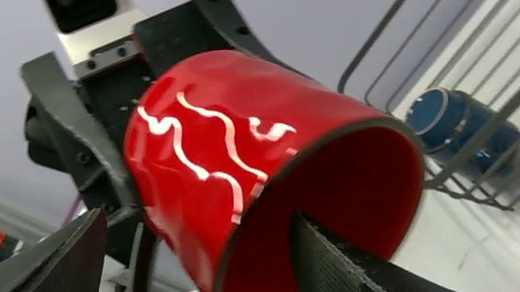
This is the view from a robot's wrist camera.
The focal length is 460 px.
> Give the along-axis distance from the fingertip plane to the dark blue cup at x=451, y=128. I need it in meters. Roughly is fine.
0.19 m
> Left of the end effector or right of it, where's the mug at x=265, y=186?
right
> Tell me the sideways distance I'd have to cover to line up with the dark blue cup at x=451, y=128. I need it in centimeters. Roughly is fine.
right: 22 cm
